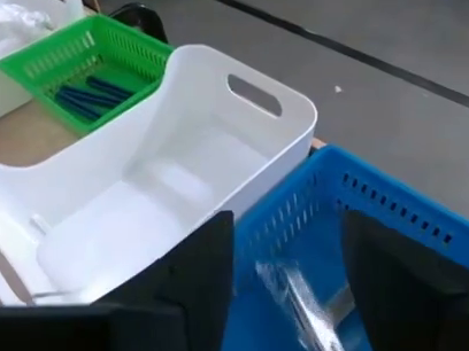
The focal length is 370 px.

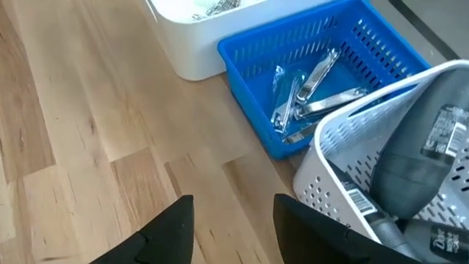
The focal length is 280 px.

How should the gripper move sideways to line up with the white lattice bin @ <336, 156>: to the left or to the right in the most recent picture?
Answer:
Right.
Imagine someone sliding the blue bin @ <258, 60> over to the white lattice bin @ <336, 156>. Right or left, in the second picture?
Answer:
Right.
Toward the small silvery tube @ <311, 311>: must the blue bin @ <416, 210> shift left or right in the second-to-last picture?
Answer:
Left.
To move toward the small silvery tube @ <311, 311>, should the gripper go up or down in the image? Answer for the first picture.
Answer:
Down.
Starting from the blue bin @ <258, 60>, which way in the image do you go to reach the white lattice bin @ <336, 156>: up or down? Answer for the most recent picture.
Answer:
Down.
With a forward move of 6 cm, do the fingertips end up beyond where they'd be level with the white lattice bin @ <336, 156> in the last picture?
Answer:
No.
